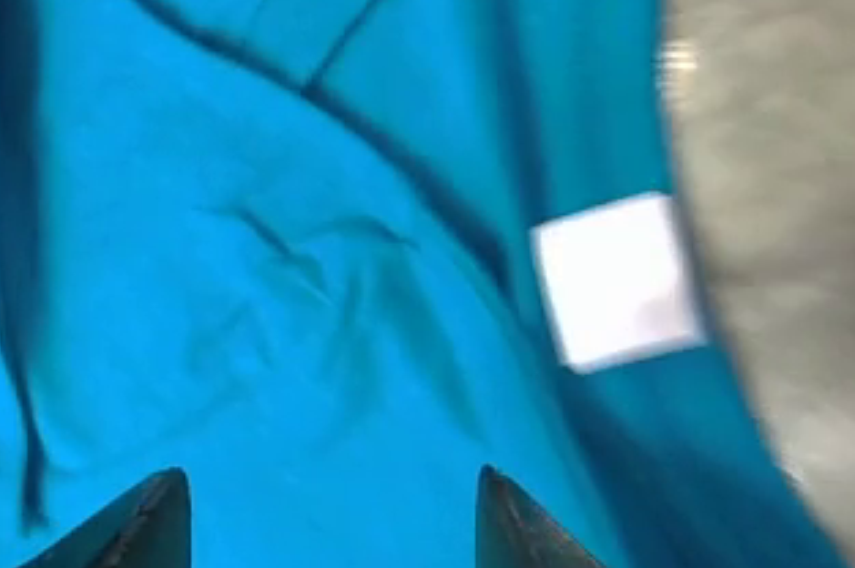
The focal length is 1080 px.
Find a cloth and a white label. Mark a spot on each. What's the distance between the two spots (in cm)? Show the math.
Cloth: at (6, 116), depth ≈ 24.5 cm
White label: at (613, 266), depth ≈ 18.5 cm
Offset in the image plane ≈ 13.1 cm
Depth offset = 24.5 - 18.5 = 6.0 cm
Straight-line distance = √(offset in the image plane² + depth offset²) = √(13.1² + 6.0²) = 14.4 cm
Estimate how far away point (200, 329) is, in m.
0.234
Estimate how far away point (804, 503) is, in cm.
18.6
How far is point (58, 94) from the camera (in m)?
0.237
